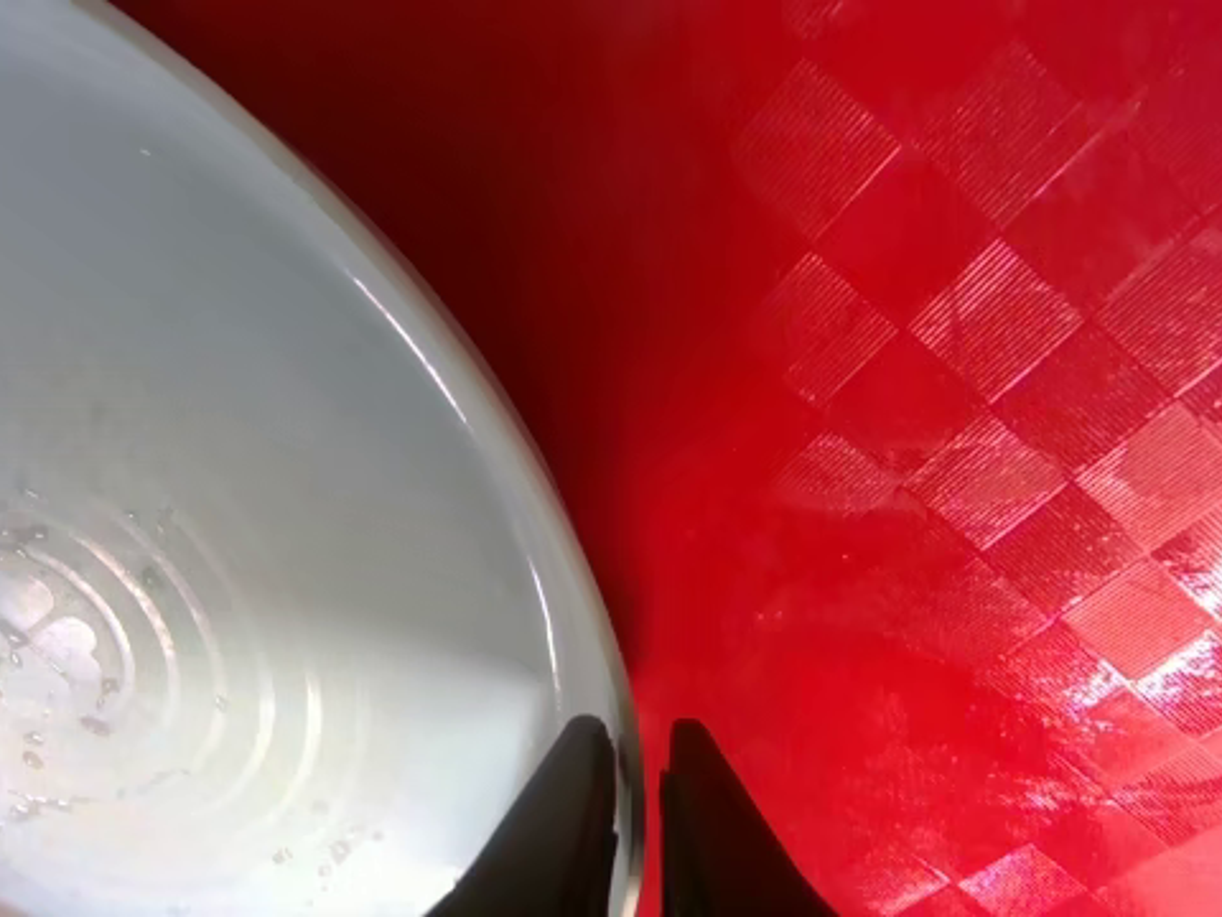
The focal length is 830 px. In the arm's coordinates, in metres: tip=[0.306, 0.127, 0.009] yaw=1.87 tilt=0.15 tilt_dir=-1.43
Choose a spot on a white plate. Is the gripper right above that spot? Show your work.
White plate: at (217, 653)
Where the gripper would land: (647, 678)
Offset right in the image ≈ -0.062 m
Offset up in the image ≈ -0.004 m
Image right, in the arm's axes = (cos(yaw), sin(yaw)) = (cos(1.87), sin(1.87)) = (-0.295, 0.956)
Image up, in the arm's axes = (-sin(yaw), cos(yaw)) = (-0.956, -0.295)
Move = offset right * image right + offset up * image up = -0.062 * (-0.295, 0.956) + (-0.004) * (-0.956, -0.295) = (0.022, -0.058) m
Goal = tip + move = (0.306, 0.127) + (0.022, -0.058) = (0.328, 0.069) m
Length of the move = sqrt(0.022^2 + (-0.058)^2) = 0.062 m
Lined up (within 0.02 m)? 0.062 >= 0.02, so no
